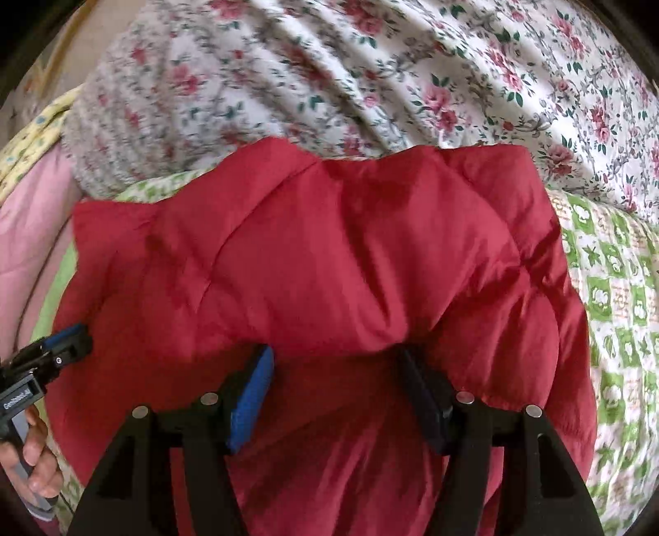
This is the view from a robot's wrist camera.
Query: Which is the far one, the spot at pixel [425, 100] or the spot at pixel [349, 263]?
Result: the spot at pixel [425, 100]
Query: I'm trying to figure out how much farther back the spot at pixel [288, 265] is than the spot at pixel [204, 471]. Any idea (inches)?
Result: 2.5 inches
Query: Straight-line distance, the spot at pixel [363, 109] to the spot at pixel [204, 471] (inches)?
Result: 11.0 inches
